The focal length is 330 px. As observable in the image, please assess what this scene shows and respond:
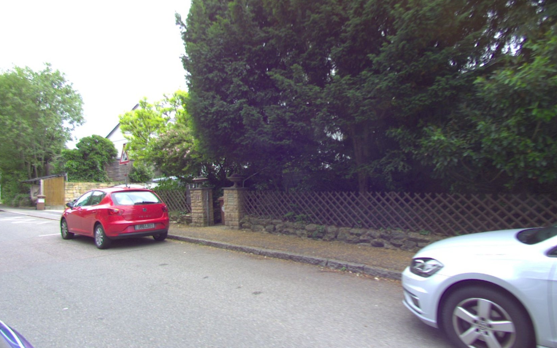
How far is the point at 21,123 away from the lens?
25.5 metres

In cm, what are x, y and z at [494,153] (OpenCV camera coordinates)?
(350, -33, 535)

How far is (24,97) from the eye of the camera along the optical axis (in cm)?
2515

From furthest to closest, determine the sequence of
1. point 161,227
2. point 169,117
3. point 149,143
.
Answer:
point 169,117 → point 149,143 → point 161,227

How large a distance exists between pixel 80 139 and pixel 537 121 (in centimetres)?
2948

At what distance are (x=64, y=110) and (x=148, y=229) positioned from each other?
83.7 feet

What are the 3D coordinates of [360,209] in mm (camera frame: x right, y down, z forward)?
(1895, 808, 7651)

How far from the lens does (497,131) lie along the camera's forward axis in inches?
194

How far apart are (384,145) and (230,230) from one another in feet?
15.8

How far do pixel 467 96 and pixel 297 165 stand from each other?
152 inches

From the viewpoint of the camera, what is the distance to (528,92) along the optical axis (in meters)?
4.52

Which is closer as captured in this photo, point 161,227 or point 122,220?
point 122,220

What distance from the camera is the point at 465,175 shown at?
5880mm

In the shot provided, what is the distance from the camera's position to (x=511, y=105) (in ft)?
17.0

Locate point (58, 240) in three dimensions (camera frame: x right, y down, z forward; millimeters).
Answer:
(-6036, 1773, 9327)

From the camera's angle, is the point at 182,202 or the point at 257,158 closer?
the point at 257,158

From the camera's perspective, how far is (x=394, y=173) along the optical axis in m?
7.54

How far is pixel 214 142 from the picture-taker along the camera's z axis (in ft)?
28.4

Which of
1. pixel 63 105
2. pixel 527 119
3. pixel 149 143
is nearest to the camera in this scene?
pixel 527 119

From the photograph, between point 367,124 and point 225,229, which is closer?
point 367,124

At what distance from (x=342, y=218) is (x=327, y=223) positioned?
394 millimetres

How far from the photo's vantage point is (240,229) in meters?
9.48

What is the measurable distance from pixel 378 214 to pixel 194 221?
620 centimetres
